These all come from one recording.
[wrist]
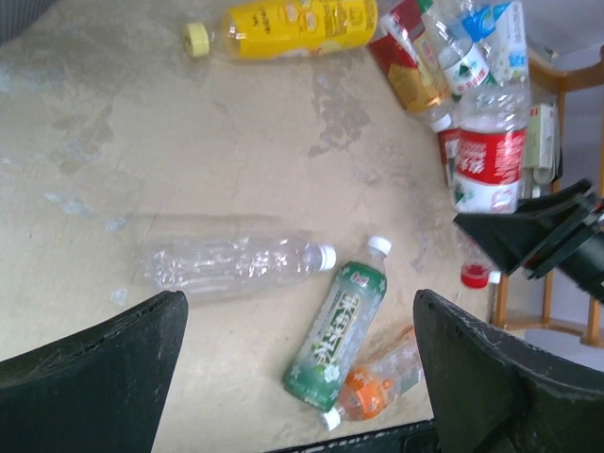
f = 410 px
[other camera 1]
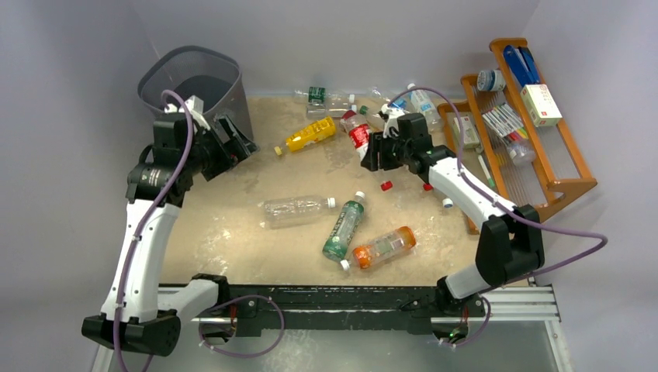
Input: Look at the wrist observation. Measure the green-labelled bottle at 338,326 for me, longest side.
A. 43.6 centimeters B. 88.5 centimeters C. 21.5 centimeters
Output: C
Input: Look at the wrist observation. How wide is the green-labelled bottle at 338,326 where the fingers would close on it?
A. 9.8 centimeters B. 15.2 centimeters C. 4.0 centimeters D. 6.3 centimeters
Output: D
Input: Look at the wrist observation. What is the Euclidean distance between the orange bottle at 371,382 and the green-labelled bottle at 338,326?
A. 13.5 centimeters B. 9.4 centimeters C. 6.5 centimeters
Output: B
